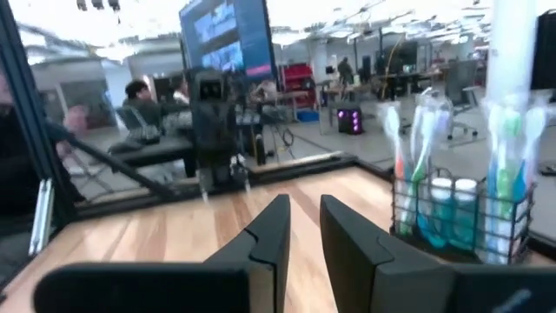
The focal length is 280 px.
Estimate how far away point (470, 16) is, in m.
4.767
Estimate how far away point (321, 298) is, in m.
0.335
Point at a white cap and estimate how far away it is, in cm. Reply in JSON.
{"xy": [440, 190], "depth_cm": 36.2}
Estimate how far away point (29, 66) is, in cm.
56.4
